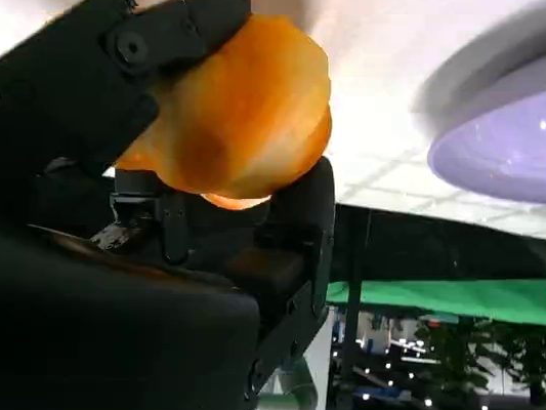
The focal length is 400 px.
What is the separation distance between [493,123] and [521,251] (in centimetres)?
81.7

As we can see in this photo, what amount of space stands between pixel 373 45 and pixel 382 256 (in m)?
0.74

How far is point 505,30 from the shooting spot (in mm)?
152

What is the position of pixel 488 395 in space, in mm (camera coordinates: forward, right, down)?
(4564, 2404, 2132)

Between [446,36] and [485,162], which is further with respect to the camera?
[485,162]

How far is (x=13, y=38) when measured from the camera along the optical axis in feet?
0.62

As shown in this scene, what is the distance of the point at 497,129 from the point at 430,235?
2.306ft

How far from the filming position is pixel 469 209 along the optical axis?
1.421ft

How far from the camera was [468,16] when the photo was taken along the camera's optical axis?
0.482 feet

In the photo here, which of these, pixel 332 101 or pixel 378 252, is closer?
pixel 332 101

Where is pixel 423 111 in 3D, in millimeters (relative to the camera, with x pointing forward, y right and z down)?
(225, 84, -53)

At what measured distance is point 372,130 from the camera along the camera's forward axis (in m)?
0.26

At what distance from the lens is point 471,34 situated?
0.514 feet

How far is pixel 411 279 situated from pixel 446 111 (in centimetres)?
70.1

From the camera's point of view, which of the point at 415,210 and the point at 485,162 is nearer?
the point at 485,162

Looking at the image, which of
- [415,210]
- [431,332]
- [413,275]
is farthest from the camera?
[431,332]

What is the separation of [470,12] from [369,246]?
74.8 cm

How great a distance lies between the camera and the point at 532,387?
4.33 m

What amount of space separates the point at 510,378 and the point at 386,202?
5.01m

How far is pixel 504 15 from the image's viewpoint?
145mm

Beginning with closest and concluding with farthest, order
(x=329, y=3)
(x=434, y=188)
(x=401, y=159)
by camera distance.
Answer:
(x=329, y=3)
(x=401, y=159)
(x=434, y=188)

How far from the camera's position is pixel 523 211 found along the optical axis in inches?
16.36

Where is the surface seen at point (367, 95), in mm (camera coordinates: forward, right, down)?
(214, 50, -58)
